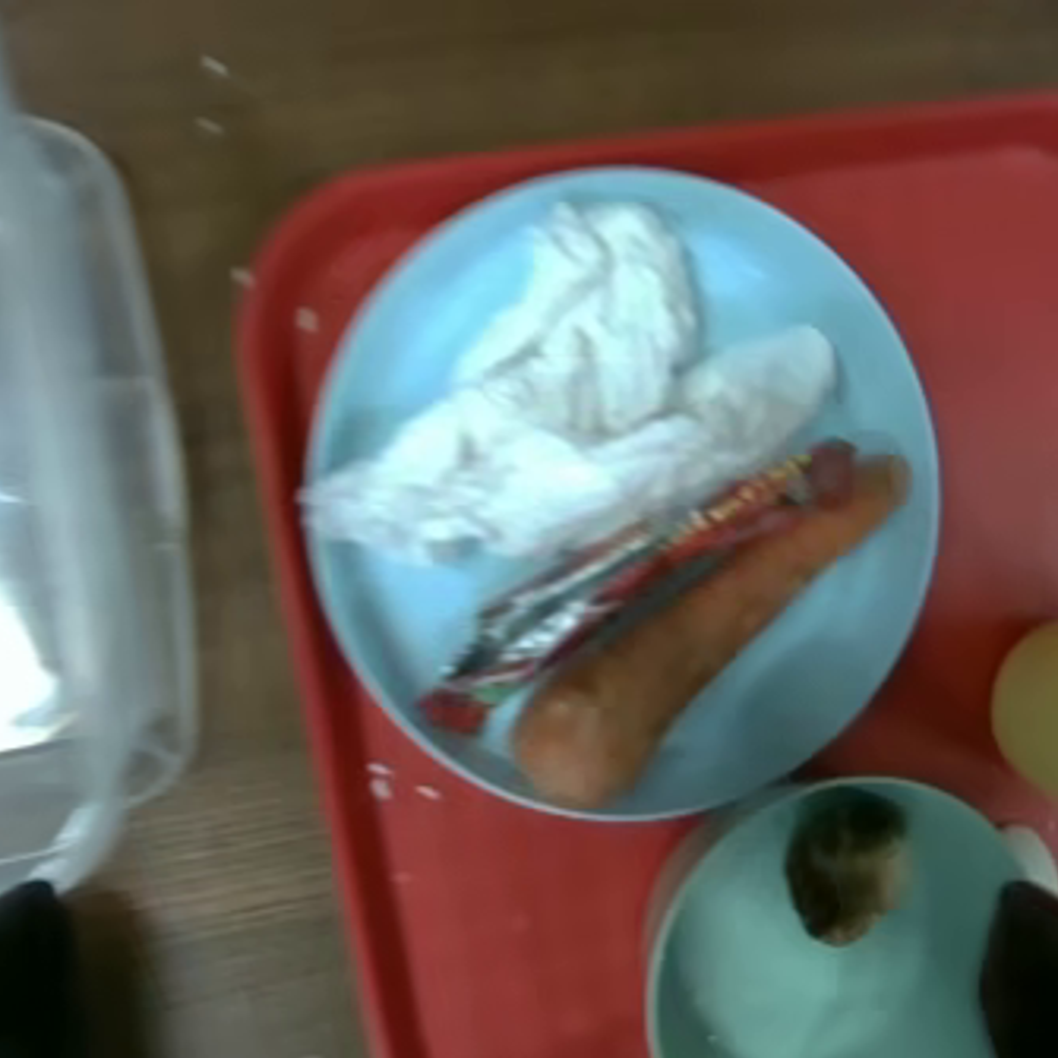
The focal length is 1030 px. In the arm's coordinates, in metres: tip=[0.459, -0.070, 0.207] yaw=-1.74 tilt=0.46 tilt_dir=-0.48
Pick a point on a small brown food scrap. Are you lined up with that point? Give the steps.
Small brown food scrap: at (844, 851)
Where the gripper would land: (428, 678)
Gap right in the picture ≈ 0.121 m
Gap up in the picture ≈ -0.051 m
Picture right, in the arm's axes = (cos(yaw), sin(yaw)) = (cos(-1.74), sin(-1.74)) = (-0.168, -0.986)
Picture up, in the arm's axes = (-sin(yaw), cos(yaw)) = (0.986, -0.168)
Move = gap right * picture right + gap up * picture up = 0.121 * (-0.168, -0.986) + (-0.051) * (0.986, -0.168) = (-0.071, -0.111) m
New position = tip + move = (0.459, -0.070) + (-0.071, -0.111) = (0.388, -0.181) m
Length of the move = sqrt((-0.071)^2 + (-0.111)^2) = 0.132 m
Lined up (within 0.02 m)? 0.132 >= 0.02, so no
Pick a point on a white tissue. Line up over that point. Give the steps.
White tissue: at (585, 431)
Where the gripper would land: (428, 678)
Gap right in the picture ≈ 0.041 m
Gap up in the picture ≈ 0.068 m
Picture right, in the arm's axes = (cos(yaw), sin(yaw)) = (cos(-1.74), sin(-1.74)) = (-0.168, -0.986)
Picture up, in the arm's axes = (-sin(yaw), cos(yaw)) = (0.986, -0.168)
Move = gap right * picture right + gap up * picture up = 0.041 * (-0.168, -0.986) + 0.068 * (0.986, -0.168) = (0.060, -0.052) m
New position = tip + move = (0.459, -0.070) + (0.060, -0.052) = (0.519, -0.122) m
Length of the move = sqrt(0.060^2 + (-0.052)^2) = 0.079 m
Lined up before moving (within 0.02 m)? 0.079 >= 0.02, so no
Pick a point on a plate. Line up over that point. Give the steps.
Plate: at (797, 683)
Where the gripper would land: (428, 678)
Gap right in the picture ≈ 0.112 m
Gap up in the picture ≈ -0.004 m
Picture right, in the arm's axes = (cos(yaw), sin(yaw)) = (cos(-1.74), sin(-1.74)) = (-0.168, -0.986)
Picture up, in the arm's axes = (-sin(yaw), cos(yaw)) = (0.986, -0.168)
Move = gap right * picture right + gap up * picture up = 0.112 * (-0.168, -0.986) + (-0.004) * (0.986, -0.168) = (-0.023, -0.110) m
New position = tip + move = (0.459, -0.070) + (-0.023, -0.110) = (0.436, -0.180) m
Length of the move = sqrt((-0.023)^2 + (-0.110)^2) = 0.112 m
Lined up before moving (within 0.02 m)? 0.112 >= 0.02, so no
